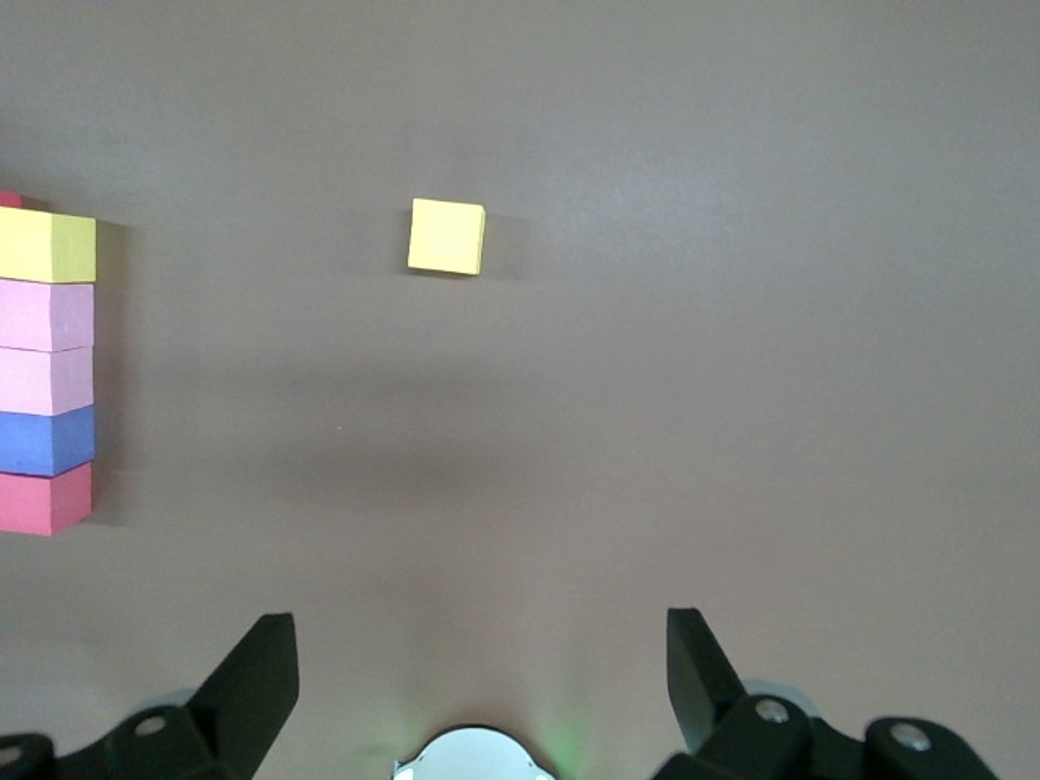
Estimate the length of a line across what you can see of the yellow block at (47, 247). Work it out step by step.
Physical size: about 6.0 cm
Endpoints: (47, 213), (47, 281)
Size in pixels = 281 - 213 = 68 px
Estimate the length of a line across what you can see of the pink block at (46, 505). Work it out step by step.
Physical size: about 5.7 cm
Endpoints: (43, 478), (50, 535)
Size in pixels = sqrt((50 - 43)^2 + (535 - 478)^2) = 57 px
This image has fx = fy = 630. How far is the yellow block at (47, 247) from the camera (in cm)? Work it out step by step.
Distance = focal length * physical size / size in pixels = 630 * 6.0 / 68 = 55.6 cm
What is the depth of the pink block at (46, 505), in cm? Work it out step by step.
Distance = focal length * physical size / size in pixels = 630 * 5.7 / 57 = 63.0 cm
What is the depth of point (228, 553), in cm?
68.1
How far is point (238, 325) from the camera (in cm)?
63.3
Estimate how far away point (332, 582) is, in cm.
68.7
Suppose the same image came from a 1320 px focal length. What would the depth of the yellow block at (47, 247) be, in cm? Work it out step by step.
Distance = focal length * physical size / size in pixels = 1320 * 6.0 / 68 = 116.5 cm
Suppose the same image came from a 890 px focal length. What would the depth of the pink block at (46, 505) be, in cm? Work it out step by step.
Distance = focal length * physical size / size in pixels = 890 * 5.7 / 57 = 89.0 cm
